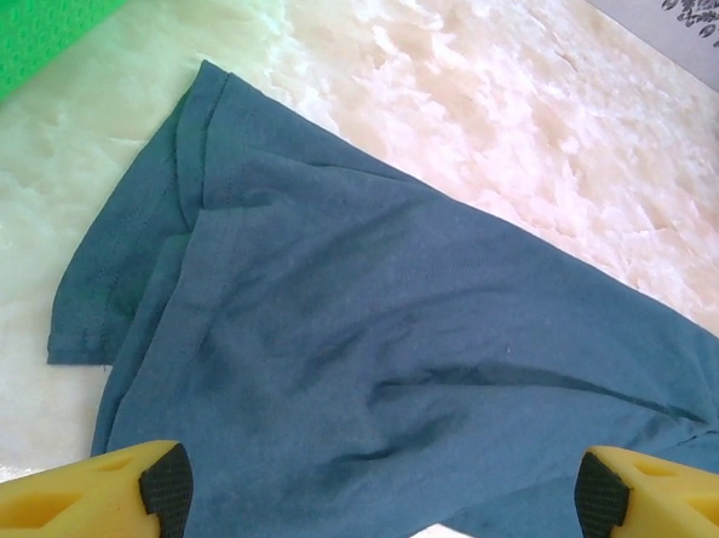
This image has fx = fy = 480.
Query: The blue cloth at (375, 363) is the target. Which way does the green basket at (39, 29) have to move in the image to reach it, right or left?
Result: Right.
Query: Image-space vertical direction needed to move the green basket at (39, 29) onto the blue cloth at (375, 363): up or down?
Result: Down.
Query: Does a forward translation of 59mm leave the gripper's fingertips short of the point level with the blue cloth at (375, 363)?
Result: Yes.
